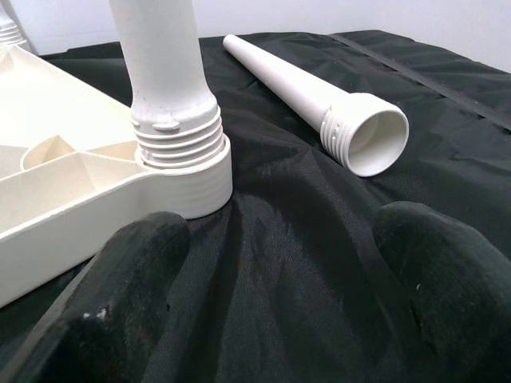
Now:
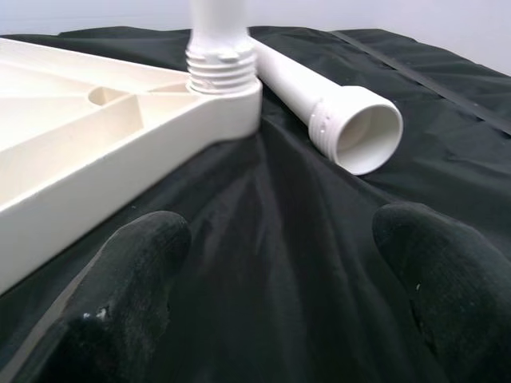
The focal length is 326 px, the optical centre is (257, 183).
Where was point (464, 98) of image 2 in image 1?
[464, 96]
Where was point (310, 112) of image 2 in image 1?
[320, 119]
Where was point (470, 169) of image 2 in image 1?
[474, 166]
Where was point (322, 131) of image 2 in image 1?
[333, 137]
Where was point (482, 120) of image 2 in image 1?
[483, 118]
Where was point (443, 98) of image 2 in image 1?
[444, 97]
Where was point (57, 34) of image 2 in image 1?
[65, 51]
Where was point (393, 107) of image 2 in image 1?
[399, 111]
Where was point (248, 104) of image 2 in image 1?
moved
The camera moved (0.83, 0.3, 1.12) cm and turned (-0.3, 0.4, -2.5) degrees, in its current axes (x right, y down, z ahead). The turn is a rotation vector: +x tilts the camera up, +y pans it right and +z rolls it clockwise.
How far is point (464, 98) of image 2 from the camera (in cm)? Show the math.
Same point in image 1: (464, 96)
Lens distortion: small
Corrected for the turn = (464, 96) rotated by (0.3, -0.4, 2.5) degrees = (465, 104)
Disparity in y = 104 - 98 = 6 px, too small to triangulate
Depth ≈ 29.2 cm
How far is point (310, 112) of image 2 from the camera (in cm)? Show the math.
Same point in image 1: (320, 119)
Lens distortion: small
Corrected for the turn = (320, 119) rotated by (0.3, -0.4, 2.5) degrees = (320, 120)
Disparity in x = 320 - 310 = 10 px
Pixels from centre = 320 - 257 = 63 px
Depth = (focal length · move right - pixels from centre · move ahead) / disparity = (326 · 0.83 - 63 · 1.12) / 10 = (270.58 - 70.56) / 10 = 200.02 / 10 = 20.0 cm
